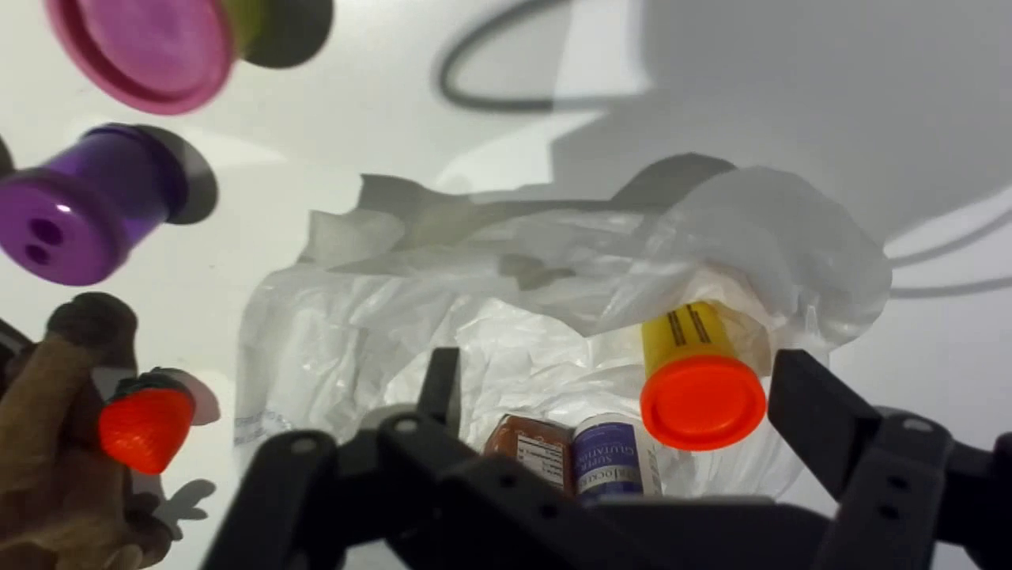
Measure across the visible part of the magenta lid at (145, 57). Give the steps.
Physical size ≈ 4.8 cm
Edges: (71, 57), (235, 57)
Apparent size = 235 − 71 = 164 px
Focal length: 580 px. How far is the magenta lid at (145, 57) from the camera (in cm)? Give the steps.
Depth = focal length × physical size / apparent size = 580 × 4.8 / 164 = 17.0 cm
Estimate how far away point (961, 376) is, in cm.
30.2
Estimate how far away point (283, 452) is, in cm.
10.4
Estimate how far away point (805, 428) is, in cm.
14.2
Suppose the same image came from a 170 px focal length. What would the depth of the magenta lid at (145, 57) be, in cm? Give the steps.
Depth = focal length × physical size / apparent size = 170 × 4.8 / 164 = 5.0 cm
